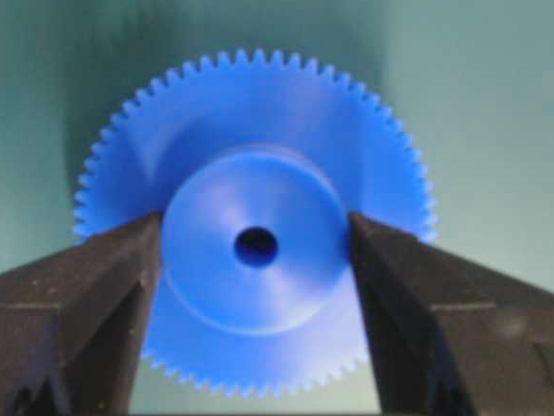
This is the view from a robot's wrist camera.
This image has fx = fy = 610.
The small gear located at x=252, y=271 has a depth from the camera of 0.153m.
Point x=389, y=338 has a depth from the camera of 0.133m.
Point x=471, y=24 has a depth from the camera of 0.175m.
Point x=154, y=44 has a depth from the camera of 0.172m.
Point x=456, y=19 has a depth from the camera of 0.175m.
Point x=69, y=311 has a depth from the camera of 0.097m.
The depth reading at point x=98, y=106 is 0.175m.
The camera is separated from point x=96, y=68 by 0.173m.
